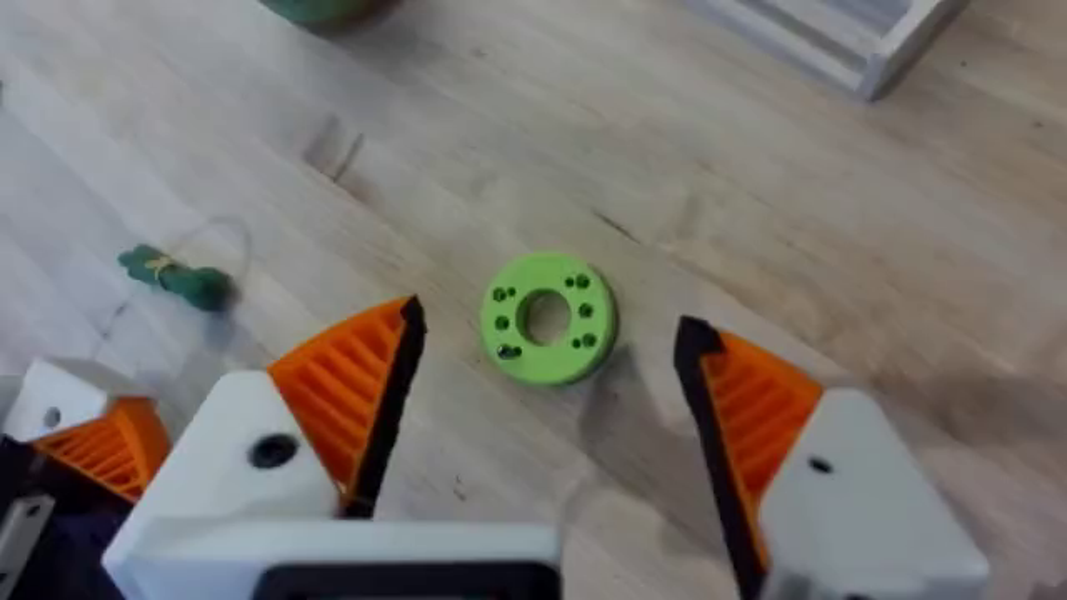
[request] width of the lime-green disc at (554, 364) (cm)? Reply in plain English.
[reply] Probably around 9.0 centimetres.
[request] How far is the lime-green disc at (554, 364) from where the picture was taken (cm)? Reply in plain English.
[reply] The lime-green disc at (554, 364) sits about 38.8 centimetres away.
